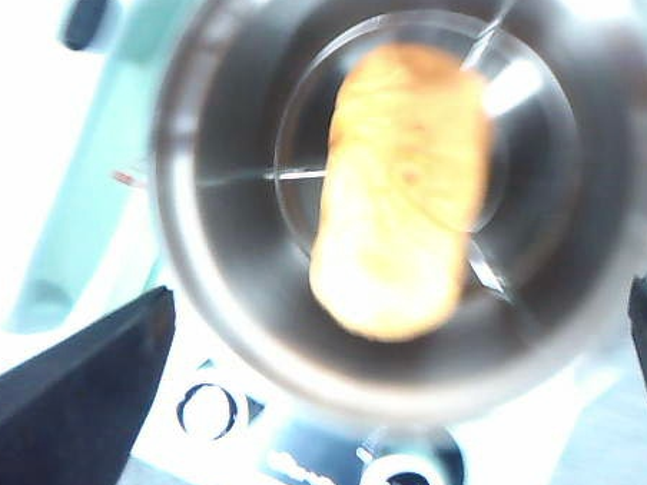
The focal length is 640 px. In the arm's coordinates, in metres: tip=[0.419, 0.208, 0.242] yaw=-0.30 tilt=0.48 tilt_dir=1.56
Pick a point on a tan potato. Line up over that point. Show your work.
Tan potato: pixel (400, 188)
Where the gripper would land: (437, 270)
Gap right in the image ≈ -0.011 m
Gap up in the image ≈ 0.024 m
Image right, in the arm's axes = (cos(yaw), sin(yaw)) = (cos(-0.30), sin(-0.30)) = (0.955, -0.296)
Image up, in the arm's axes = (-sin(yaw), cos(yaw)) = (0.296, 0.955)
Move = gap right · image right + gap up · image up = -0.011 · (0.955, -0.296) + 0.024 · (0.296, 0.955) = (-0.003, 0.026) m
Goal = tip + move = (0.419, 0.208) + (-0.003, 0.026) = (0.416, 0.234) m
Distance to move = √((-0.003)² + 0.026²) = 0.026 m
Lined up to begin with (within 0.02 m)? 0.026 ≥ 0.02, so no
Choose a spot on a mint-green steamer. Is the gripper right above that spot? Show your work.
Mint-green steamer: pixel (218, 166)
Where the gripper would land: (437, 270)
Gap right in the image ≈ -0.070 m
Gap up in the image ≈ 0.031 m
Image right, in the arm's axes = (cos(yaw), sin(yaw)) = (cos(-0.30), sin(-0.30)) = (0.955, -0.296)
Image up, in the arm's axes = (-sin(yaw), cos(yaw)) = (0.296, 0.955)
Move = gap right · image right + gap up · image up = -0.070 · (0.955, -0.296) + 0.031 · (0.296, 0.955) = (-0.058, 0.050) m
Goal = tip + move = (0.419, 0.208) + (-0.058, 0.050) = (0.361, 0.258) m
Distance to move = √((-0.058)² + 0.050²) = 0.077 m
Lined up (within 0.02 m)? 0.077 ≥ 0.02, so no
